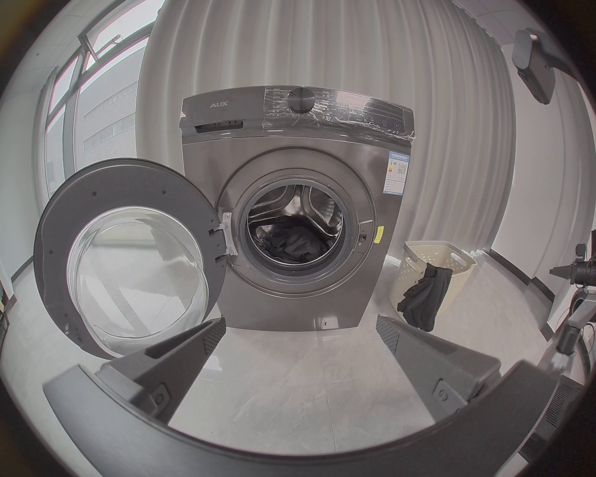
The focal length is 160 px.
What's the depth of the cream laundry basket at 444,258 in this frame?
=> The camera is 73.2 centimeters from the cream laundry basket at 444,258.
What's the depth of the black garment at 425,295 in this frame?
=> Roughly 51.0 centimeters.
please estimate depth for the grey front-loading washing machine at 298,211
=> Roughly 69.9 centimeters from the viewpoint.
